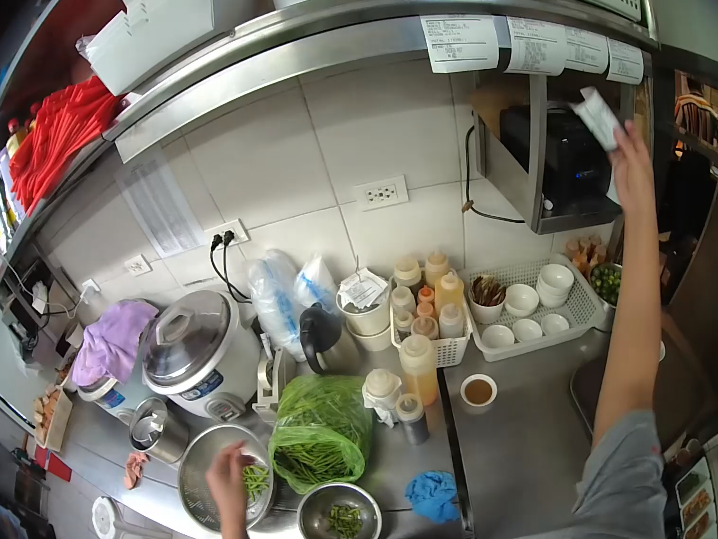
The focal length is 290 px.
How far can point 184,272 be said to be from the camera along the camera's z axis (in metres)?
1.05

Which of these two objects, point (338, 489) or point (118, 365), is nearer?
point (338, 489)

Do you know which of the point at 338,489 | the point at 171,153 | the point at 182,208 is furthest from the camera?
the point at 182,208

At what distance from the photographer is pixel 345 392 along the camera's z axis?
61.1cm

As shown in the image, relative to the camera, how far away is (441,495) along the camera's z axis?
0.42 m

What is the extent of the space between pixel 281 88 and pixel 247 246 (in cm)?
43.4

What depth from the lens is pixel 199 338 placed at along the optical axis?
2.166 ft

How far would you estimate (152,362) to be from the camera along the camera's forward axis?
2.062 feet

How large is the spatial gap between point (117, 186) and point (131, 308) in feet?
1.23

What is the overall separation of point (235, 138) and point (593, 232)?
1.10 metres

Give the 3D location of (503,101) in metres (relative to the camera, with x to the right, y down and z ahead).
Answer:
(0.261, -0.313, 0.425)

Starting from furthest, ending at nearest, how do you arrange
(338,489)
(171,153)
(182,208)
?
(182,208), (171,153), (338,489)

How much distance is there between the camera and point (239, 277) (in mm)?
817

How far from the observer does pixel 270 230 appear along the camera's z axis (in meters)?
0.74

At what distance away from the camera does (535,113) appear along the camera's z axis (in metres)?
0.29

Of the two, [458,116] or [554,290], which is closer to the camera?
[458,116]

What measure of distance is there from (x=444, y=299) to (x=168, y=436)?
94.1 centimetres

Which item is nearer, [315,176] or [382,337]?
[315,176]

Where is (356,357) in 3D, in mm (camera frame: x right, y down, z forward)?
(-7, 234, 753)

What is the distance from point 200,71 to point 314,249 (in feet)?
1.87

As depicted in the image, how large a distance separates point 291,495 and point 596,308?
93.0 cm

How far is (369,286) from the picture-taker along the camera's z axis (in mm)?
691

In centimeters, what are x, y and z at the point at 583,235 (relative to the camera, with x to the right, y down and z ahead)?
(73.3, -12.1, 74.4)
